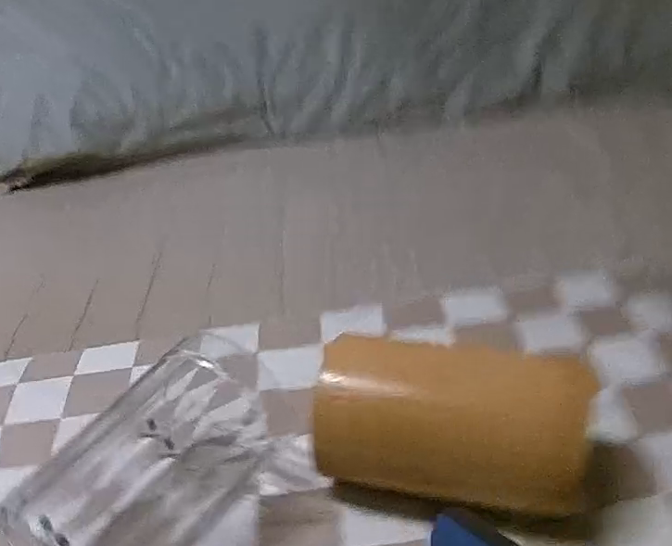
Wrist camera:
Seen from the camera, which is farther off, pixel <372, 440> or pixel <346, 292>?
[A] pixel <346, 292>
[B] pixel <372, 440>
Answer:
[A] pixel <346, 292>
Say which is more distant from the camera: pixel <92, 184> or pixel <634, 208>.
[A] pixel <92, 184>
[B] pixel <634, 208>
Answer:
[A] pixel <92, 184>
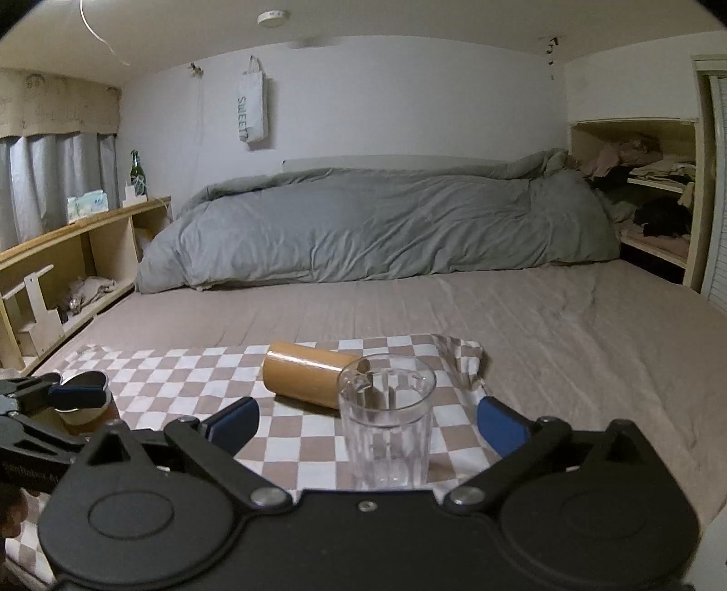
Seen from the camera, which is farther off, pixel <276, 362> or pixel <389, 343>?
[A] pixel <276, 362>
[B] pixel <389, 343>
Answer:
[B] pixel <389, 343>
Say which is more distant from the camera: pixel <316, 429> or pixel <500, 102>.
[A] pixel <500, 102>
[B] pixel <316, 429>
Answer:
[A] pixel <500, 102>
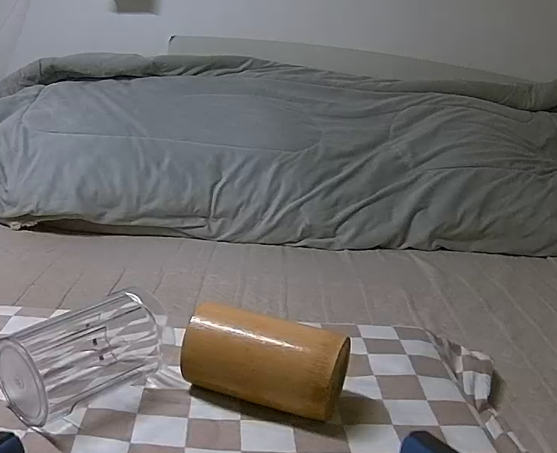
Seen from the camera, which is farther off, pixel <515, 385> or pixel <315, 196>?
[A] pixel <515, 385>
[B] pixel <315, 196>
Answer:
[B] pixel <315, 196>
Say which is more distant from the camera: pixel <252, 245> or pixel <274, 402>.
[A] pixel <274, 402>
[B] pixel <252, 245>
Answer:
[B] pixel <252, 245>
